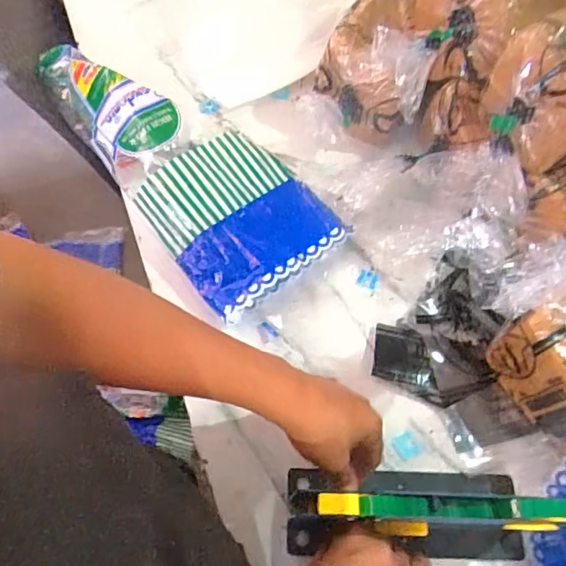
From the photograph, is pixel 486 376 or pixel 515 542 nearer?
pixel 515 542

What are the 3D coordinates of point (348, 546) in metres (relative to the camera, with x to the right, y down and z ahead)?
(0.045, 0.183, 0.354)

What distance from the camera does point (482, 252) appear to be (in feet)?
1.71

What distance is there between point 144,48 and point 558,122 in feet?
1.89

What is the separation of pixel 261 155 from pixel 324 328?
8.48 inches

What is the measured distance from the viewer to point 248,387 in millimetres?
373

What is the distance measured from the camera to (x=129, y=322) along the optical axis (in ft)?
1.09

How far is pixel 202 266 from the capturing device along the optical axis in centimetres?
54.3

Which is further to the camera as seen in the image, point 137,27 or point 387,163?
point 137,27

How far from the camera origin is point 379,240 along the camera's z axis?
59.7 cm

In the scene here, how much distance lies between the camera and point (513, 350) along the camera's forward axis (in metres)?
0.48

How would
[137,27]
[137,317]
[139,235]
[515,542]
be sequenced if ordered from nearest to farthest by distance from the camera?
[137,317], [515,542], [139,235], [137,27]

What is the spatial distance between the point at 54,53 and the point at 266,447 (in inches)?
20.40

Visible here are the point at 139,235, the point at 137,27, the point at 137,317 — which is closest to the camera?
the point at 137,317

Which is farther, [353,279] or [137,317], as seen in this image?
[353,279]

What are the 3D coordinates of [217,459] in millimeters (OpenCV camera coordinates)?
(-64, 171, 495)

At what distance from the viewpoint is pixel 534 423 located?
20.01 inches

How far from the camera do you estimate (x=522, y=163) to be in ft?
1.67

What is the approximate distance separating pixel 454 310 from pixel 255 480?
278 mm

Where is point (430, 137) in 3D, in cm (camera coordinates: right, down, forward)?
(16.8, -16.5, 57.9)

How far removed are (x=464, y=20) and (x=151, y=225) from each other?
0.40 meters

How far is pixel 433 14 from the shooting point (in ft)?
1.81

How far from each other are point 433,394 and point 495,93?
0.32 metres
